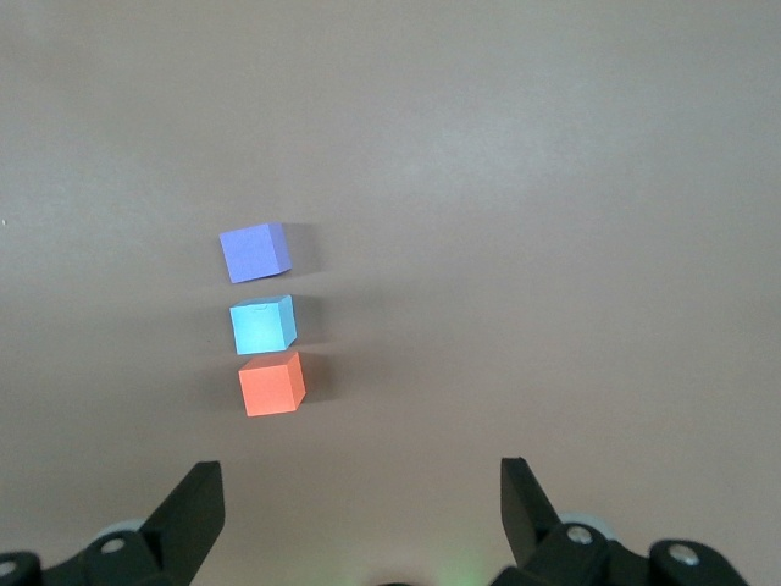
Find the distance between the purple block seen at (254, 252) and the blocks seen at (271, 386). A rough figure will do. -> Approximately 17 cm.
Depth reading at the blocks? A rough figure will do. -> Approximately 59 cm.
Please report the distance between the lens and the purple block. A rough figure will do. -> Approximately 55 cm.
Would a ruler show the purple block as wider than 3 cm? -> Yes.
